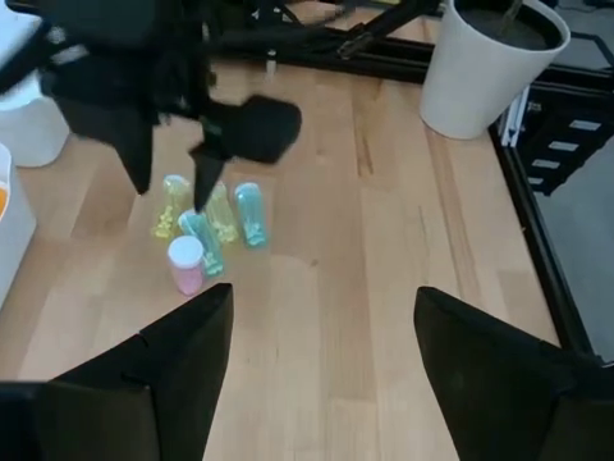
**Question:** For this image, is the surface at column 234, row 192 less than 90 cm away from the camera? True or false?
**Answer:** True

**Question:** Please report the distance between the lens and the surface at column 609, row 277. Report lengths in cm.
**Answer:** About 161.1 cm

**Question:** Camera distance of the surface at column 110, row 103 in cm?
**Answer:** About 22.7 cm

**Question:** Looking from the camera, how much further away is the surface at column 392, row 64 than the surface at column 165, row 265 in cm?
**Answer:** About 21.1 cm

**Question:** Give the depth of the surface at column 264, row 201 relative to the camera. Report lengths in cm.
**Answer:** About 43.5 cm

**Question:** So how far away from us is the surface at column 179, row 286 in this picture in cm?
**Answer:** About 35.4 cm

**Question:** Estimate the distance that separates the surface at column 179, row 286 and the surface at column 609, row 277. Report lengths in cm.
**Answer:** About 178.3 cm

